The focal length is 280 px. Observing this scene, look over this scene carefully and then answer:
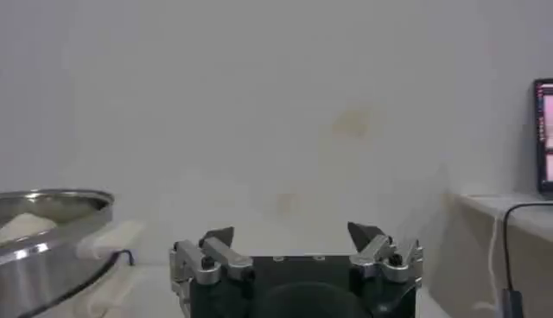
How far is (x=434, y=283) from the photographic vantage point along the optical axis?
2.159ft

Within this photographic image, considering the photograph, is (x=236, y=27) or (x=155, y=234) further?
(x=155, y=234)

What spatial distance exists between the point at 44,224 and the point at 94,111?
0.298 meters

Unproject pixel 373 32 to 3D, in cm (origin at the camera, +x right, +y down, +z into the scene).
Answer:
(19.9, -27.4, 58.7)

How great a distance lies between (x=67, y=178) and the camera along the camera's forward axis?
626mm

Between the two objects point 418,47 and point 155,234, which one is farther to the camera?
point 155,234

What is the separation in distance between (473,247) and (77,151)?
0.924 metres

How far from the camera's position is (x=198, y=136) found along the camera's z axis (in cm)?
62.4

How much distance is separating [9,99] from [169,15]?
392mm

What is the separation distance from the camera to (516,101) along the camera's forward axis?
0.597m

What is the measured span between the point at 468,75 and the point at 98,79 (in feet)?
2.613

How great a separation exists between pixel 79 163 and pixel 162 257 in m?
0.280

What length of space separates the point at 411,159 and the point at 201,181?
470 mm

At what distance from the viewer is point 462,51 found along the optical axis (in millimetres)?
587

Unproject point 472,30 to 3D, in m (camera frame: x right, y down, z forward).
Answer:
(0.404, -0.276, 0.581)

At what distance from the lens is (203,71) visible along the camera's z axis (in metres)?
0.606

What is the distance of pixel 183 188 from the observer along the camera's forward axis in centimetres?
64.0

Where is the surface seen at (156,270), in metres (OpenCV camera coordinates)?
(-0.275, 0.241, 0.632)

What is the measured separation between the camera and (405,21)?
582 mm

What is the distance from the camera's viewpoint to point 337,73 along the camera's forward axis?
0.600 metres
